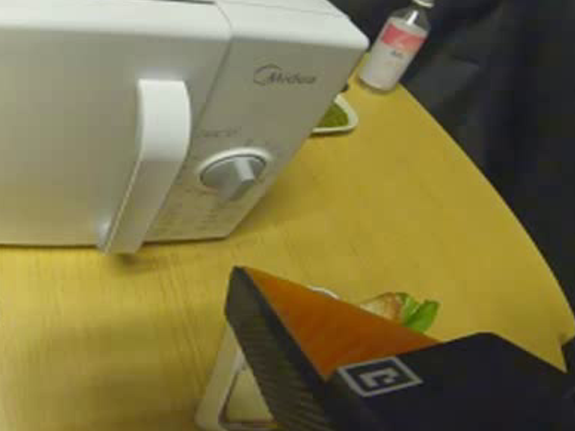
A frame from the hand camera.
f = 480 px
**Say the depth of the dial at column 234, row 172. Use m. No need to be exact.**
About 0.26 m from the camera.

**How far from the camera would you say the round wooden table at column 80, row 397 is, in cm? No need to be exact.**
I'd estimate 27 cm.

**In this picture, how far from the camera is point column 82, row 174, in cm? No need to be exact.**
That's 24 cm.

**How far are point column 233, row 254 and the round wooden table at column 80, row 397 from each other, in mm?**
177 mm

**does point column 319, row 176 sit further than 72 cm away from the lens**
no

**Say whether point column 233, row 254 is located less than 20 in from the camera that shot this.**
yes

